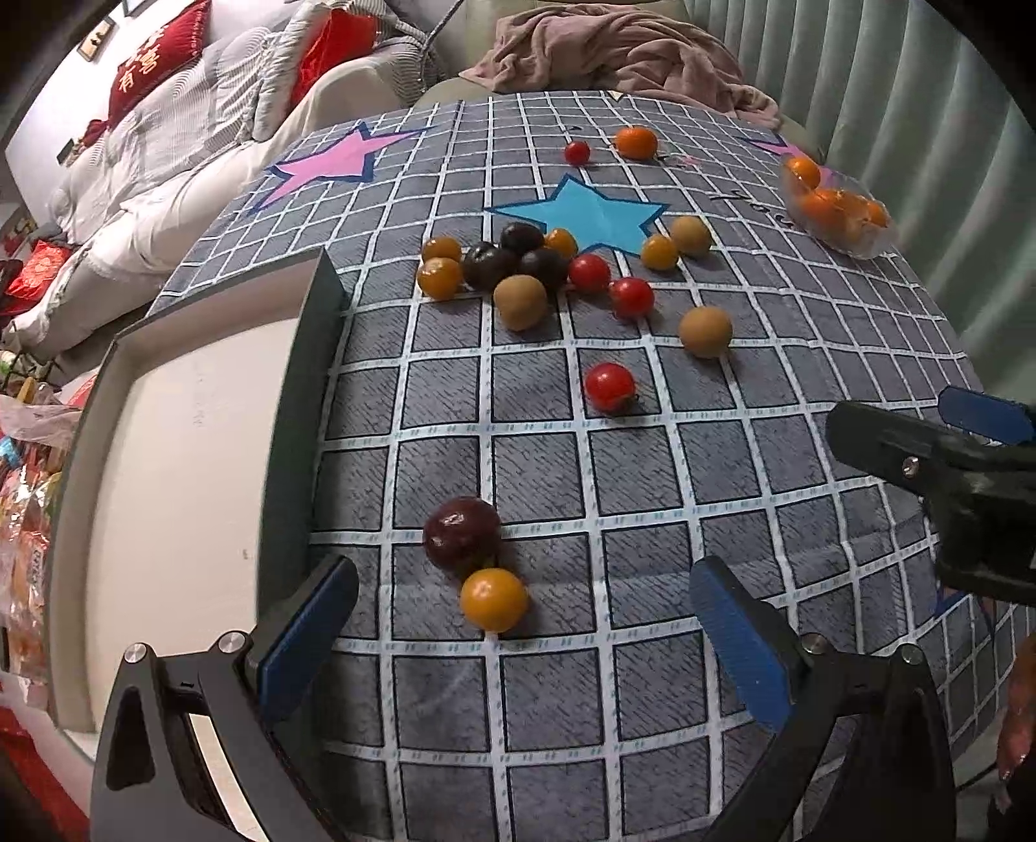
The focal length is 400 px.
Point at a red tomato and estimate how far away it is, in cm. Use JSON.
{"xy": [609, 387], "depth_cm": 15.5}
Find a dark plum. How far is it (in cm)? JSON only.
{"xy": [461, 535], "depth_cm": 12.4}
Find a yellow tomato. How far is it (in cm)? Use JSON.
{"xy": [494, 600], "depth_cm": 11.6}
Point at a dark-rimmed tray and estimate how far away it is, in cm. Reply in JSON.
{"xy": [305, 363], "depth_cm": 15.3}
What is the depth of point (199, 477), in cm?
15.3
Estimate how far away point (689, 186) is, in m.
0.26
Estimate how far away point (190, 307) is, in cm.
18.7
